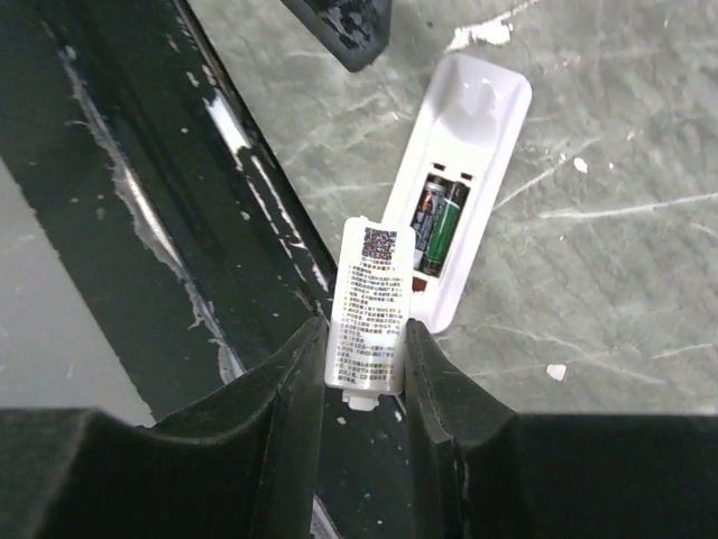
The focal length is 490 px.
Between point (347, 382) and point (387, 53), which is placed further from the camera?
point (387, 53)

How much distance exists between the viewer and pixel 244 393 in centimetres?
8.8

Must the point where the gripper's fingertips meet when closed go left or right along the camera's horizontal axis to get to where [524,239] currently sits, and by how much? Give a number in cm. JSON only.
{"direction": "right", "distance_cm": 8.3}

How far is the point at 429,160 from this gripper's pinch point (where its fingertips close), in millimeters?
108

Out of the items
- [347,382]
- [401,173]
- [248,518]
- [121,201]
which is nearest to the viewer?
[248,518]

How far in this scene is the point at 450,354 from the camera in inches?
9.91

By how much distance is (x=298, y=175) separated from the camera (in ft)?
0.83

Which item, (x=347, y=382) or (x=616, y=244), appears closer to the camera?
(x=347, y=382)

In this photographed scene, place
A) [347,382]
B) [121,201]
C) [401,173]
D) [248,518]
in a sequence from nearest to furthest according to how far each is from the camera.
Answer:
1. [248,518]
2. [347,382]
3. [401,173]
4. [121,201]

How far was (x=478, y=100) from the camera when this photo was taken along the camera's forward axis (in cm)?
22.3

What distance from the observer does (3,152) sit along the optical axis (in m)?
0.26

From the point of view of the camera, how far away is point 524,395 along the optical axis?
0.819 feet

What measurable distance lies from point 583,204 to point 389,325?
0.494 ft

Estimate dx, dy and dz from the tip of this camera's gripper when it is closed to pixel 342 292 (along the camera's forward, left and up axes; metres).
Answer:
(0.000, 0.007, 0.011)

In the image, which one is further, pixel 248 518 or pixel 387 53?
pixel 387 53

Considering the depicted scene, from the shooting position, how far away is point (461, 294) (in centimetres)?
24.9

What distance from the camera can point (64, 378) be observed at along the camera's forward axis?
10.46 inches

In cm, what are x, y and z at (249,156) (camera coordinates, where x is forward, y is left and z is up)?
(25.4, 5.6, 5.8)

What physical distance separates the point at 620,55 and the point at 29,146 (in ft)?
1.00

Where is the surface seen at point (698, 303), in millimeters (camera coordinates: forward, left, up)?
(239, -174, -18)

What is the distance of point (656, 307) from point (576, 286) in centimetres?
4.3

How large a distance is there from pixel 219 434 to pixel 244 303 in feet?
0.66

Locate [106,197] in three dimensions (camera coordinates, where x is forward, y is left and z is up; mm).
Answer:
(257, 130, 37)

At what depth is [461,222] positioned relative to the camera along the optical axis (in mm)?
229

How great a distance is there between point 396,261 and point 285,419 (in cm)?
8.1

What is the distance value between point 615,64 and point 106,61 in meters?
0.26

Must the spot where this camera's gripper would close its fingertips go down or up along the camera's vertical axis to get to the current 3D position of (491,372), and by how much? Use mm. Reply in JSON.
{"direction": "down", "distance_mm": 35}
